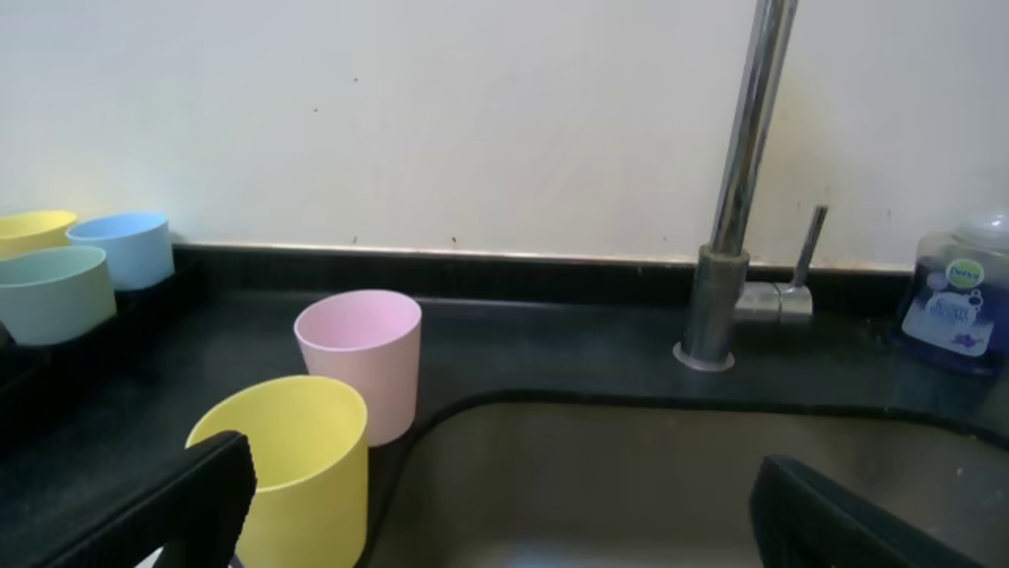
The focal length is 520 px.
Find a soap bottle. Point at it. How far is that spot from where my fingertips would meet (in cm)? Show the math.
Where the fingertips would meet: pixel (503, 472), depth ≈ 9.7 cm
Soap bottle: pixel (962, 300), depth ≈ 41.5 cm
Ahead = object depth - fingertip depth = 41.5 - 9.7 = 31.8 cm
Right of the fingertips ≈ 37.3 cm
Down from the fingertips ≈ -2.5 cm
Straight-line distance = √(ahead² + right² + down²) = √(31.8² + 37.3² + (-2.5)²) = 49.1 cm
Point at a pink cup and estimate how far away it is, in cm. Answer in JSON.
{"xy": [361, 355], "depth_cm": 29.5}
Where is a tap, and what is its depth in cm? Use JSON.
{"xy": [741, 188], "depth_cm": 38.3}
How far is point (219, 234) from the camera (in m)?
0.528
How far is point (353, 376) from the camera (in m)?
0.300
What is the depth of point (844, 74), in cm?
43.4
